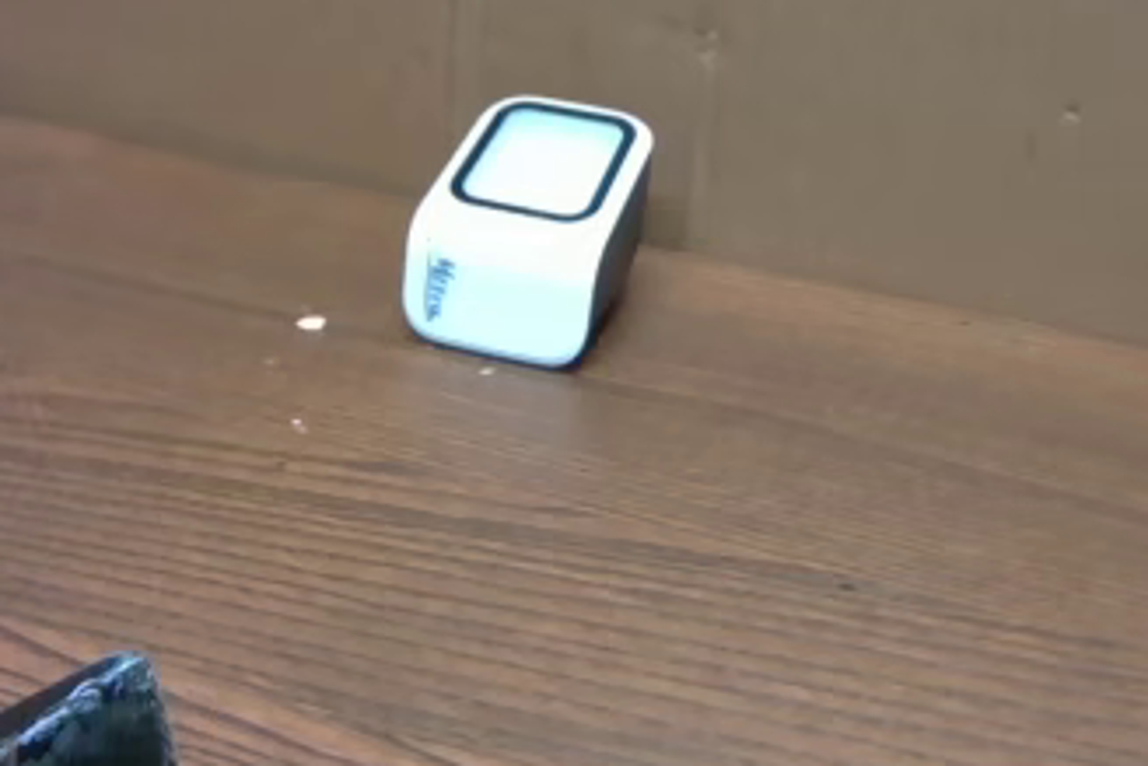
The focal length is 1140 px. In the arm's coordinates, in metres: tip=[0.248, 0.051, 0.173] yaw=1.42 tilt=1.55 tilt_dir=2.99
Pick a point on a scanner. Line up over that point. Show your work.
Scanner: pixel (530, 232)
Spot straight below the gripper: below the image
Error right in the image: about -0.069 m
Error up in the image: about 0.398 m
Image right, in the arm's axes = (cos(yaw), sin(yaw)) = (cos(1.42), sin(1.42)) = (0.150, 0.989)
Image up, in the arm's axes = (-sin(yaw), cos(yaw)) = (-0.989, 0.150)
Move = error right * image right + error up * image up = -0.069 * (0.150, 0.989) + 0.398 * (-0.989, 0.150) = (-0.404, -0.009) m
New position = tip + move = (0.248, 0.051) + (-0.404, -0.009) = (-0.156, 0.042) m
Length of the move = sqrt((-0.404)^2 + (-0.009)^2) = 0.404 m
Already lined up (within 0.02 m)? 0.404 >= 0.02, so no
